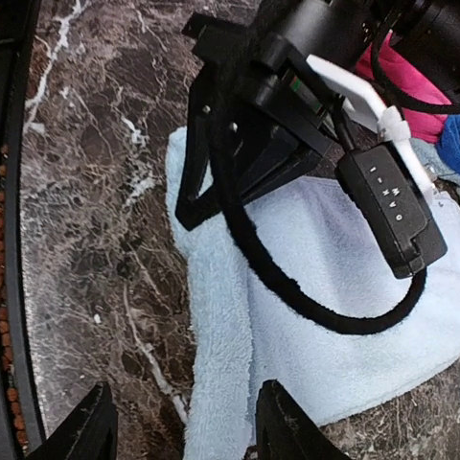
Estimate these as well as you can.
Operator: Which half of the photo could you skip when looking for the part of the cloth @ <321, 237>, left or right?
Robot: left
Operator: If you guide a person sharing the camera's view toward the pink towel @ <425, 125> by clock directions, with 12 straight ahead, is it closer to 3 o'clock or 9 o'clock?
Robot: 3 o'clock
